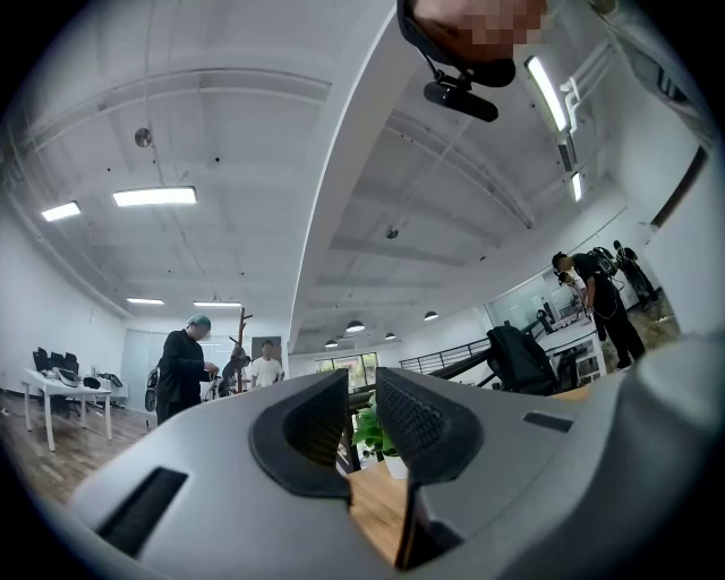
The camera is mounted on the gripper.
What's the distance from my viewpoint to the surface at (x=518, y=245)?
4.47 m
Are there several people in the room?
Yes, several people.
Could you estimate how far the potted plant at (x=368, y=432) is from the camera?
0.40 m
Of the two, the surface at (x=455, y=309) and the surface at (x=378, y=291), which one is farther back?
the surface at (x=455, y=309)
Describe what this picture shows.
A fisheye view past a gripper's two black-padded jaws shows a bright white room with people standing around, tables, and a leafy plant in a white pot.
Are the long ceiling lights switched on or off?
The long ceiling lights are switched on.
